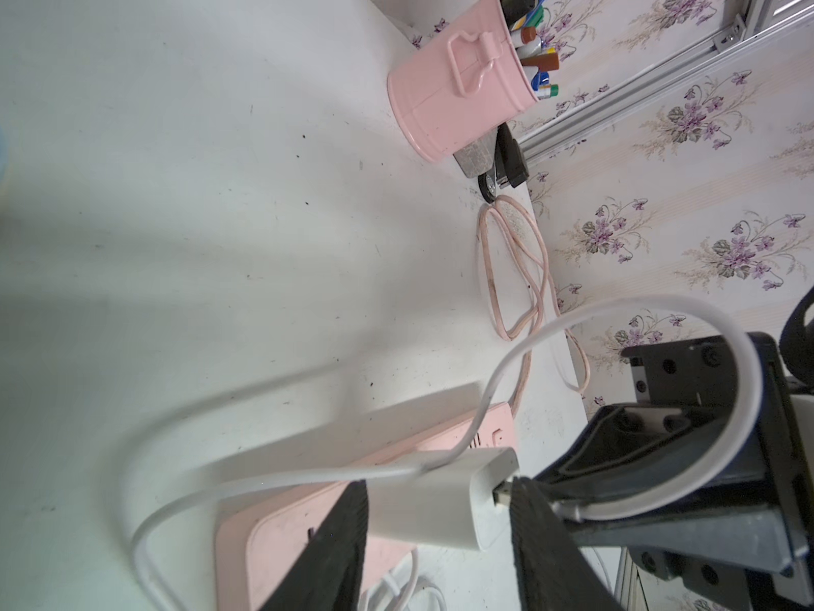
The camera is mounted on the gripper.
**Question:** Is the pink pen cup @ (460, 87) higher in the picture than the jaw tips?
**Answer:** Yep.

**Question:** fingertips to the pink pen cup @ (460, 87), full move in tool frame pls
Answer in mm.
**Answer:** Using the gripper's own axes, the move from the fingertips to the pink pen cup @ (460, 87) is 15 millimetres right, 107 millimetres up and 264 millimetres forward.

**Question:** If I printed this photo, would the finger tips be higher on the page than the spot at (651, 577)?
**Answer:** Yep.

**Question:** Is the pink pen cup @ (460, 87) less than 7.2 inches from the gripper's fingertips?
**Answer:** nope

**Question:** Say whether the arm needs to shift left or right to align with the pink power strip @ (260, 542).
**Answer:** From what I can see, left.

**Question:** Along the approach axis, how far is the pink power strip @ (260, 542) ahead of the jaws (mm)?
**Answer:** Approximately 8 millimetres.

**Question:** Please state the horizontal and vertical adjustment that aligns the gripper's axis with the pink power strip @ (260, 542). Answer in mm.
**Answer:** The gripper should go 63 millimetres left and 35 millimetres down.

